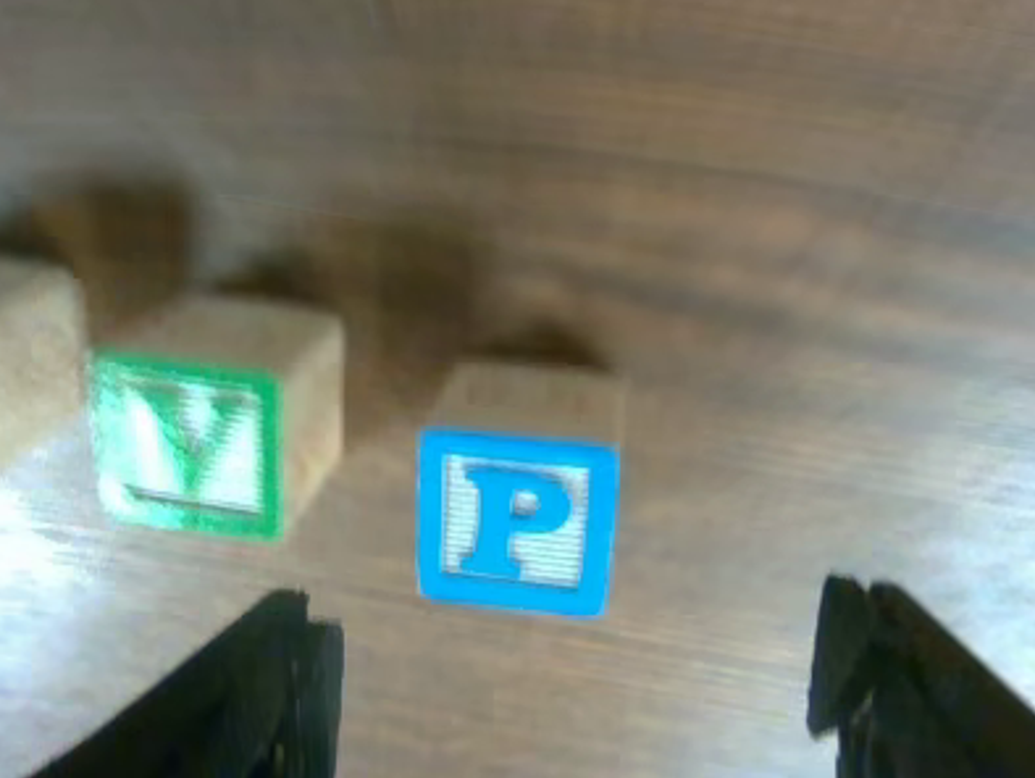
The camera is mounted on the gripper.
**Question:** How wide must the gripper open to fit around the blue block in mm? Reply in plain English.
**Answer:** My estimate is 28 millimetres.

**Question:** If I'm looking through this camera, how far away is the blue block in mm? Reply in plain English.
**Answer:** The blue block sits about 122 millimetres away.

